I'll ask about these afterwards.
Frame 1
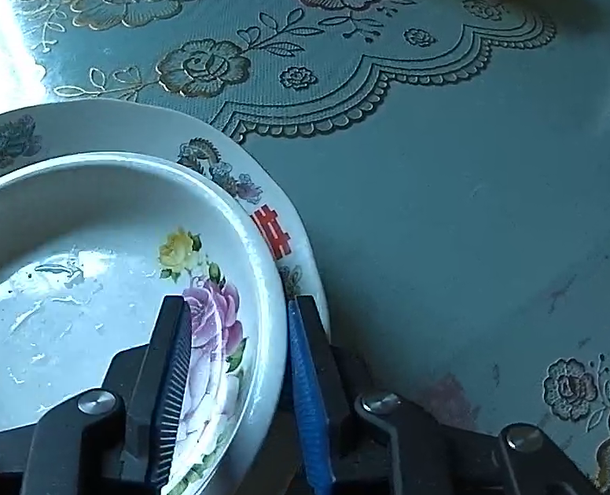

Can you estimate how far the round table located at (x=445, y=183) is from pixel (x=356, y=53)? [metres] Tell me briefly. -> Best guess: 0.109m.
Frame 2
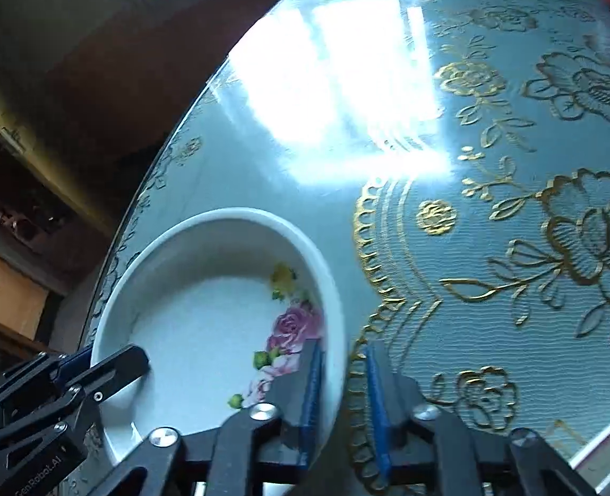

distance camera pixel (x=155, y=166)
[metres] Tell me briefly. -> Maybe 0.306m.
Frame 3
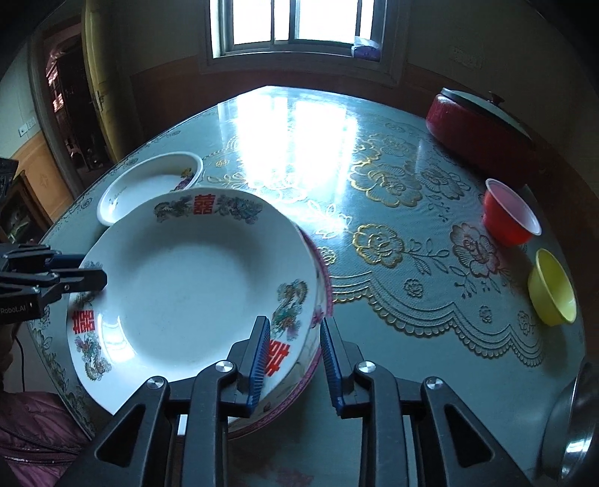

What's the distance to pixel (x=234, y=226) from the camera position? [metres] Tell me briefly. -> Maybe 0.184m.
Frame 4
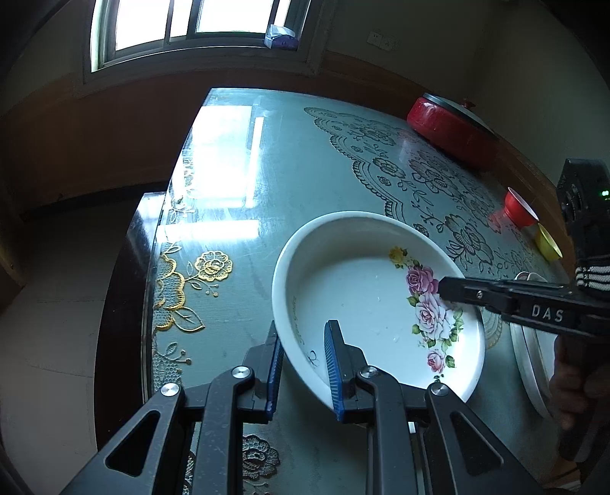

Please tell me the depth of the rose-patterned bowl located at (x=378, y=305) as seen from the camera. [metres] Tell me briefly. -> Maybe 0.156m.
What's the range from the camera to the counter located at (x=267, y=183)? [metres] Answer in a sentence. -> I'd estimate 0.229m.
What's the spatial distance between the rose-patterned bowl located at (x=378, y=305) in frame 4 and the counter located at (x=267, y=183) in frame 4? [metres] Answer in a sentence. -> My estimate is 0.161m.
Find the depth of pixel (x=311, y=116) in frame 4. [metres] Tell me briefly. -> Roughly 0.420m.
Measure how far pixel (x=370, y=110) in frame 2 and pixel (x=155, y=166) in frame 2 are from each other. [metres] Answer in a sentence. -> It comes to 0.219m.
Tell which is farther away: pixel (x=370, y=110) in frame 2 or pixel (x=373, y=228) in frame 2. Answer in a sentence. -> It's pixel (x=370, y=110) in frame 2.
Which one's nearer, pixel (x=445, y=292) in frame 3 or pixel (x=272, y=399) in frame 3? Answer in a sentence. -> Pixel (x=272, y=399) in frame 3 sits closer.
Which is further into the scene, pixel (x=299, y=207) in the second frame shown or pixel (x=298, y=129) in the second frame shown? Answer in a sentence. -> It would be pixel (x=298, y=129) in the second frame shown.
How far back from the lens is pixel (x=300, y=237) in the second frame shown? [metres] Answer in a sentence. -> Pixel (x=300, y=237) in the second frame shown sits about 0.142m away.
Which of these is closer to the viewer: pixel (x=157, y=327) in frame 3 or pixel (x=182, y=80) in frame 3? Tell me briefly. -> Pixel (x=157, y=327) in frame 3, it seems.
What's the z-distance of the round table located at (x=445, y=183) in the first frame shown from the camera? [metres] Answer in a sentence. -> The camera is 0.224m from the round table located at (x=445, y=183) in the first frame shown.
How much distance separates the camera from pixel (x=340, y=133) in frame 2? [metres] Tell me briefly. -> Looks like 0.222m.
